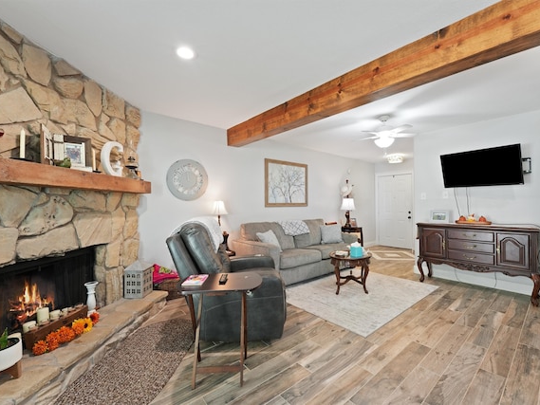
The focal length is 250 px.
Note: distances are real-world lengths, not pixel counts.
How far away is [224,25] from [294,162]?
3.46 m

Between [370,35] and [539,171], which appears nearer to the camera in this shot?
[370,35]

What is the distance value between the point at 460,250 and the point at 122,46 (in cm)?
433

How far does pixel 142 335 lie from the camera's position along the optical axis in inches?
90.1

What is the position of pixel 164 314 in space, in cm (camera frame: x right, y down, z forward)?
(-112, 119, 272)

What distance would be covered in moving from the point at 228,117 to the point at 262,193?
1.54m

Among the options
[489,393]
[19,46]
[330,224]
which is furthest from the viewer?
[330,224]

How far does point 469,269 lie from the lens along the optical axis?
3.25 meters

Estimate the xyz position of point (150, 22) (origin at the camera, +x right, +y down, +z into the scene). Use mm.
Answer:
(-777, -1176, 1664)

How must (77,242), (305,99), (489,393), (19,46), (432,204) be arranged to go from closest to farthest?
(489,393) < (19,46) < (77,242) < (305,99) < (432,204)

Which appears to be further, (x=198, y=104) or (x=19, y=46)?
(x=198, y=104)

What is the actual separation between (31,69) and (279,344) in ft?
9.42

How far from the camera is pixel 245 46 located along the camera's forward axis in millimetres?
1902

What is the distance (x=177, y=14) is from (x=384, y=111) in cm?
245

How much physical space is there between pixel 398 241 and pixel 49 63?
22.8ft

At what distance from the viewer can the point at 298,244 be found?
14.3 ft

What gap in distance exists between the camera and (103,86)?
8.55 feet

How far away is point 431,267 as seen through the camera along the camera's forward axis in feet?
12.6

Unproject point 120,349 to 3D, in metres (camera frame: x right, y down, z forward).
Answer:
(-1.22, 1.20, 2.08)

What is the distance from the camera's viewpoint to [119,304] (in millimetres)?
2516

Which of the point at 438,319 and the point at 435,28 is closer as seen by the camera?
the point at 435,28

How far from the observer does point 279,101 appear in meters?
2.91

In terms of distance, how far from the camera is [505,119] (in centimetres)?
327
